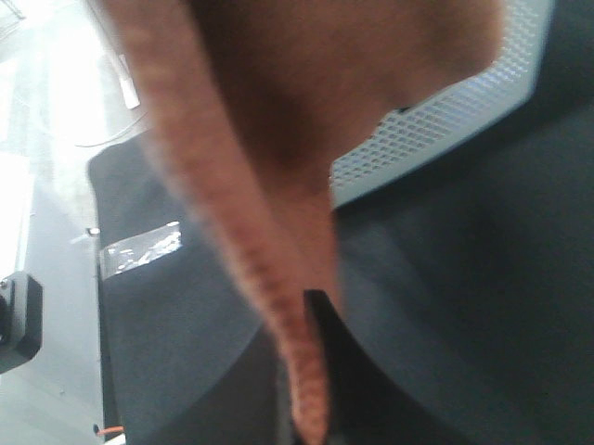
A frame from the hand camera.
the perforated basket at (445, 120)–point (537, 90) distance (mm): 143
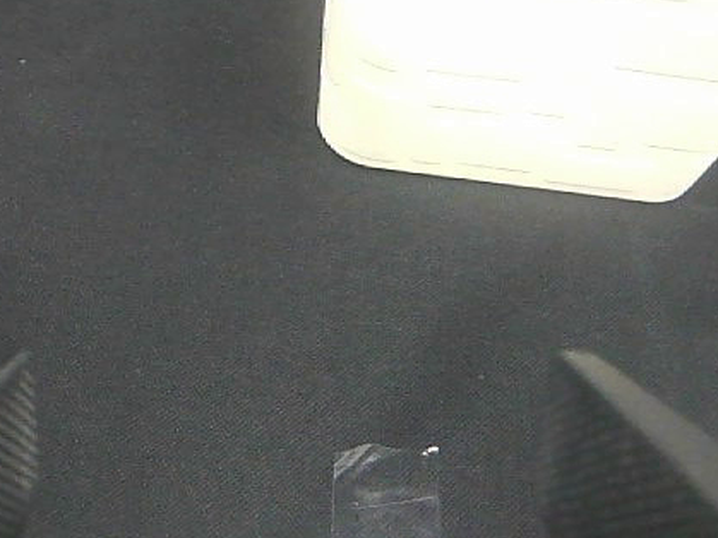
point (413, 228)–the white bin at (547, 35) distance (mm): 121
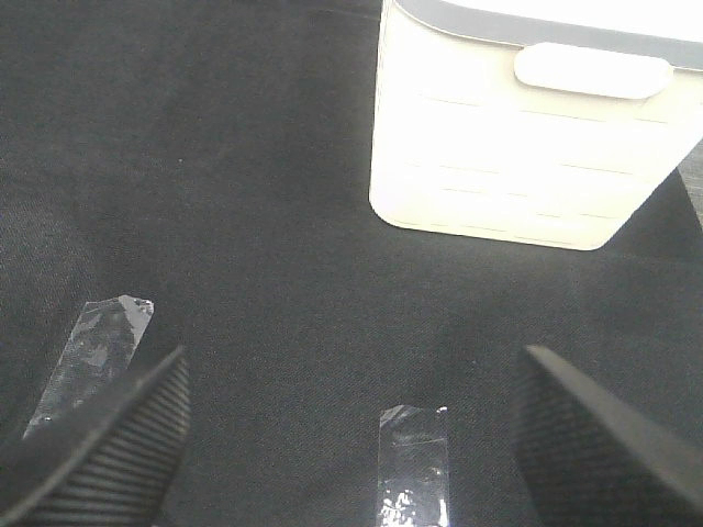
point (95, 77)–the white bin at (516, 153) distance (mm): 411
